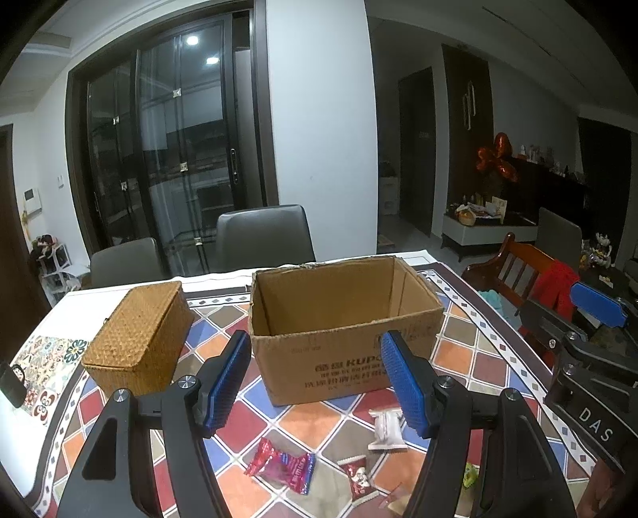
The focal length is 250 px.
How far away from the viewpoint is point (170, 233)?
1.476 meters

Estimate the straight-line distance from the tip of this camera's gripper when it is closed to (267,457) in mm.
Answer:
209

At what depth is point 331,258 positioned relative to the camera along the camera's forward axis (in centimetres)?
156.2

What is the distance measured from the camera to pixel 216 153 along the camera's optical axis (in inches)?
49.98

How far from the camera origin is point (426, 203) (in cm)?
274.5

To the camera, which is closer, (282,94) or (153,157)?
(282,94)

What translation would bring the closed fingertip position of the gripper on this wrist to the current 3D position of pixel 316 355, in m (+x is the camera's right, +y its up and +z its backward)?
(0.000, -0.060, -0.134)

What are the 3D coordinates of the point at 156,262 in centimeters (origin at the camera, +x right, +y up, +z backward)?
(-57.7, 3.1, -75.7)

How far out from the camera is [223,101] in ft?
3.639

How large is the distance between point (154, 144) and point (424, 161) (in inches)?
111.18

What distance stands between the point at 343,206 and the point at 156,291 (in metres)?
1.173

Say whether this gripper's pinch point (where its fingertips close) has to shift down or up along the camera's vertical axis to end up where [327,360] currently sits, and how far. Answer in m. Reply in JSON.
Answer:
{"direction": "down", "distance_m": 0.069}

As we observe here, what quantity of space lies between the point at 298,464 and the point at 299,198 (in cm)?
131.1

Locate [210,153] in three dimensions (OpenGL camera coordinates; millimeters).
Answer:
(-635, 708, -1264)

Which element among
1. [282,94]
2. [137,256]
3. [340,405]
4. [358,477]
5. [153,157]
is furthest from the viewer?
[153,157]

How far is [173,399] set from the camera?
63mm

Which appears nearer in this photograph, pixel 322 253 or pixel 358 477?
pixel 358 477

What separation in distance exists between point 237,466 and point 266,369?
14.8 cm

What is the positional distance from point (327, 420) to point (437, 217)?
107.81 inches

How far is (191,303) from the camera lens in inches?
22.41

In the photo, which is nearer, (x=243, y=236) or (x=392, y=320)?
(x=392, y=320)

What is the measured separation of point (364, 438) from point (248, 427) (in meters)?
0.160

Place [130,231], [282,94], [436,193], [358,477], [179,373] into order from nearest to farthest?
[358,477], [179,373], [282,94], [130,231], [436,193]

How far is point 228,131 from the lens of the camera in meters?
1.203

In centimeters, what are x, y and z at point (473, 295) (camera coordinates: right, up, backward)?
(38.6, -6.0, -51.3)

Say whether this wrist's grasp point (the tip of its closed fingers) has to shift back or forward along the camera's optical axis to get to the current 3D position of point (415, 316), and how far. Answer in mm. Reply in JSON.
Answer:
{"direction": "forward", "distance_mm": 128}

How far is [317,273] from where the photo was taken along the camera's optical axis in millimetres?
380
